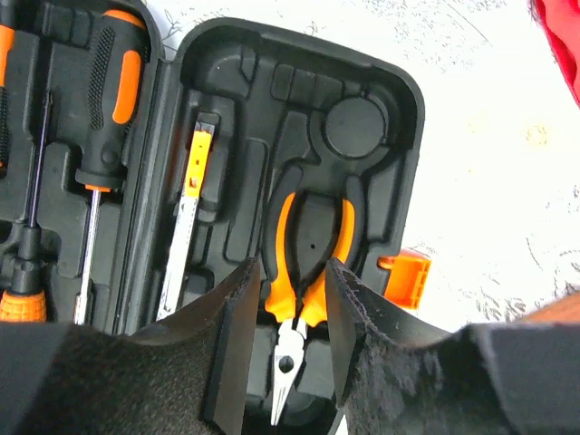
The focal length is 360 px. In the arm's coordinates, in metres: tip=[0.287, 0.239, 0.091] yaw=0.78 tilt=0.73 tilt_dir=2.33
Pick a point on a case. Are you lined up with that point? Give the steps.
Case: pixel (272, 82)
Spot straight below the gripper: (290, 236)
Gap right in the picture ~ -0.011 m
Gap up in the picture ~ 0.095 m
Picture right, in the arm's axes = (cos(yaw), sin(yaw)) = (cos(0.78), sin(0.78)) = (0.711, 0.703)
Picture up, in the arm's axes = (-sin(yaw), cos(yaw)) = (-0.703, 0.711)
Move = gap right * picture right + gap up * picture up = -0.011 * (0.711, 0.703) + 0.095 * (-0.703, 0.711) = (-0.075, 0.060) m
Goal = tip + move = (0.287, 0.239) + (-0.075, 0.060) = (0.212, 0.299) m
Length of the move = sqrt((-0.075)**2 + 0.060**2) = 0.096 m
Lined up (within 0.02 m)? 0.096 >= 0.02, so no
